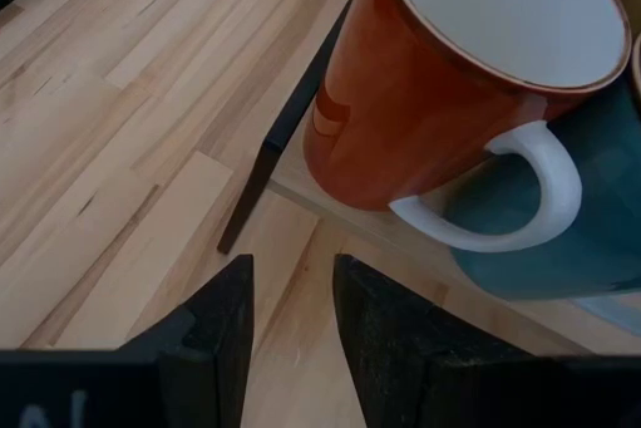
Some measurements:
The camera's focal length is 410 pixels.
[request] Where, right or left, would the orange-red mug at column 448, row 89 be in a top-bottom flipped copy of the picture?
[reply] right
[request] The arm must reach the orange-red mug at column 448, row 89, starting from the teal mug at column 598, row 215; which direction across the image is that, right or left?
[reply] left
